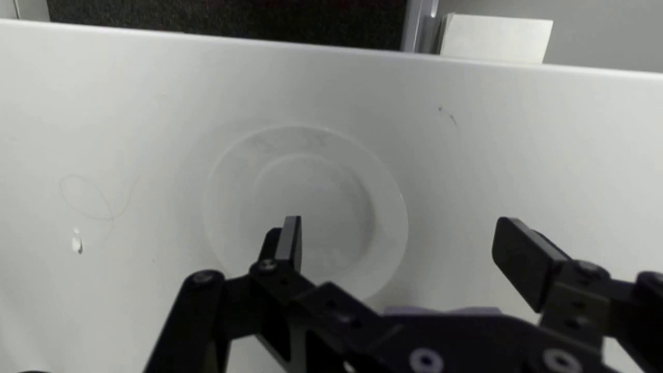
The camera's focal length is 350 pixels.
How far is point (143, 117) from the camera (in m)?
0.331
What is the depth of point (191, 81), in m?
0.309
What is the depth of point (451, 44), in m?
0.403
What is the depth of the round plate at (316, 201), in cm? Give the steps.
True size ≈ 19.0 cm
Opposite edges: (205, 189), (408, 226)
Apparent size = √((408 − 205)² + (226 − 189)²) = 206 px
Distance from the camera = focal length × true size / apparent size = 350 × 19.0 / 206 = 32.3 cm
